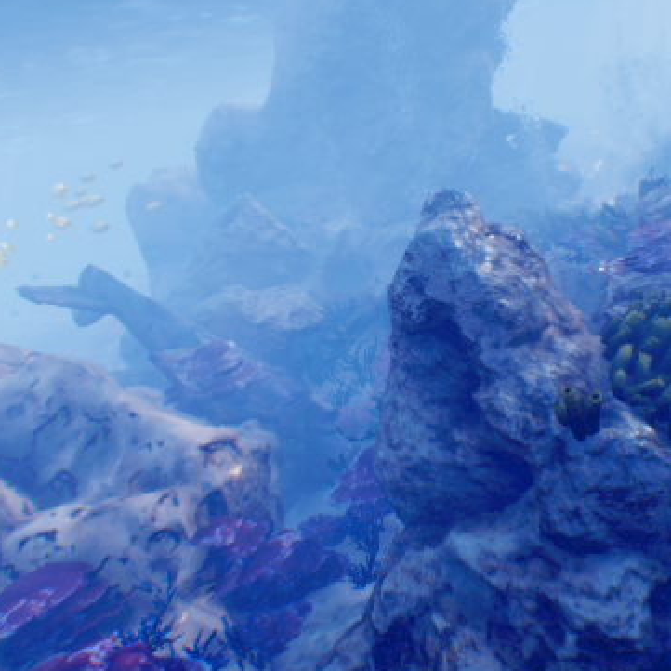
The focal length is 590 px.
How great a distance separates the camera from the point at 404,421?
7.30 metres

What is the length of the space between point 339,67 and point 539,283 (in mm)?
17651

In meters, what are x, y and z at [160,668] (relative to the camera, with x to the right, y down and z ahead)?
(-1.43, 2.78, 5.60)

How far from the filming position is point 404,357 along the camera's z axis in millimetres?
7494

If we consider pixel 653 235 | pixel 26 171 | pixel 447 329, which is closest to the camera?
pixel 447 329

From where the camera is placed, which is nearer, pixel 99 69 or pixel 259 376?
pixel 259 376

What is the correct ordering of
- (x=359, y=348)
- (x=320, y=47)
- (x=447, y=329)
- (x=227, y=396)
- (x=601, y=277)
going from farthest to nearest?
1. (x=320, y=47)
2. (x=359, y=348)
3. (x=227, y=396)
4. (x=601, y=277)
5. (x=447, y=329)

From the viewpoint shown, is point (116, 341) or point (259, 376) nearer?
point (259, 376)

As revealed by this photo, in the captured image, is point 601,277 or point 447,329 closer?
point 447,329

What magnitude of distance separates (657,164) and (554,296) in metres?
31.1

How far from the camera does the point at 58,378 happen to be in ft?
32.6

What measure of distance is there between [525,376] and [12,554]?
6.23 metres

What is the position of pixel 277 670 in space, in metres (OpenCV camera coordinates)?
(-0.54, 3.44, 6.73)

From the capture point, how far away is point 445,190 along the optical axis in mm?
7470

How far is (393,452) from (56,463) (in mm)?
5288

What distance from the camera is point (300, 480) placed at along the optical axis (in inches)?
524

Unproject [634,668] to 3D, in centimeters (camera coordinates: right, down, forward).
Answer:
(241, 262, 478)

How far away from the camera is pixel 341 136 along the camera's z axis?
22818 mm

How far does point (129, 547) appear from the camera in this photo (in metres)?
7.61

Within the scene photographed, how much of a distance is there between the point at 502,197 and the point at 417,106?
4.86 metres

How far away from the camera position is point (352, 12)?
2052 cm

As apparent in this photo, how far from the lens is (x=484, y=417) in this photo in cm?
609

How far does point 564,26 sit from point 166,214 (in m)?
68.1
